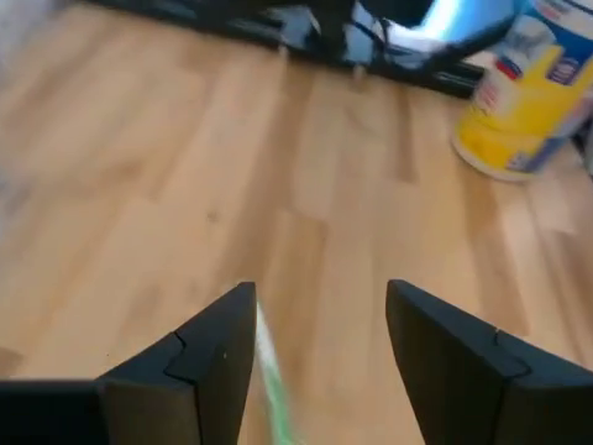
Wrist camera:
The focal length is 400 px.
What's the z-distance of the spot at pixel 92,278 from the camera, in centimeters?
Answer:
28.7
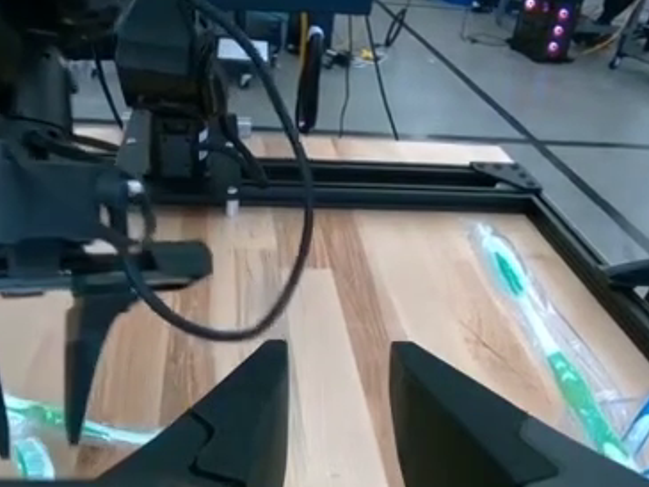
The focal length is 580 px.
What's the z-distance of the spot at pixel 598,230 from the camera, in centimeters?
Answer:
240.8
